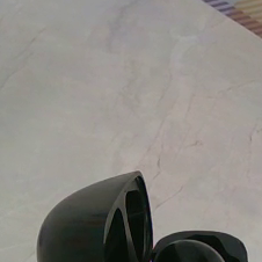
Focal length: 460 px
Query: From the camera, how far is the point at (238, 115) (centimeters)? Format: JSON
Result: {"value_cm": 44}
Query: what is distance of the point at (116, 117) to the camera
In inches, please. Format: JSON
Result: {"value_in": 15}
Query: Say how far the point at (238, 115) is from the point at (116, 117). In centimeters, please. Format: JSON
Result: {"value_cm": 13}
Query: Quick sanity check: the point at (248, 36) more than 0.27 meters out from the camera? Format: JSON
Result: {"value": true}
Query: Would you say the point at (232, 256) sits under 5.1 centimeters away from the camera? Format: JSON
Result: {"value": false}
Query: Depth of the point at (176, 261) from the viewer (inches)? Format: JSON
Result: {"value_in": 3}
